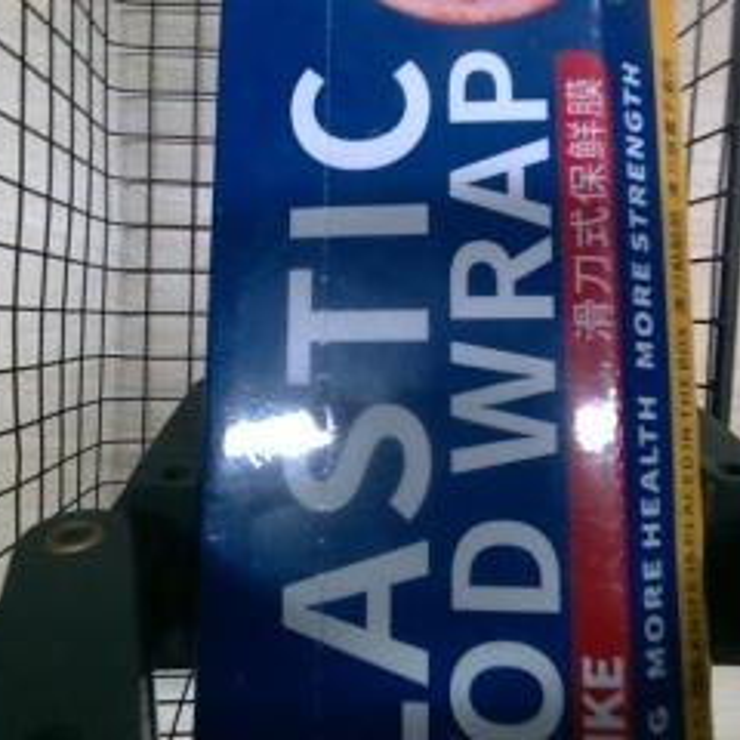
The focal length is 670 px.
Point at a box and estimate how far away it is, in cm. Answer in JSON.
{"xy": [454, 497], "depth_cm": 6.7}
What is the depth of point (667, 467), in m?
0.066
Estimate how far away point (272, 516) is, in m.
0.069
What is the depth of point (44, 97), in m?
0.195
